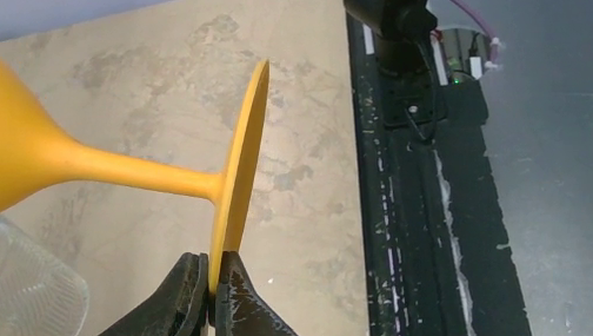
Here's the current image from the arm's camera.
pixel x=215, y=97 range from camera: 699 millimetres
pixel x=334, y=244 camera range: 536 millimetres
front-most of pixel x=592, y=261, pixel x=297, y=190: Pixel x=592, y=261
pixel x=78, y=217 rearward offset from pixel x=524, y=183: 110 millimetres
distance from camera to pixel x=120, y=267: 574 millimetres
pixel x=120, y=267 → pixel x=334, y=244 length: 252 millimetres
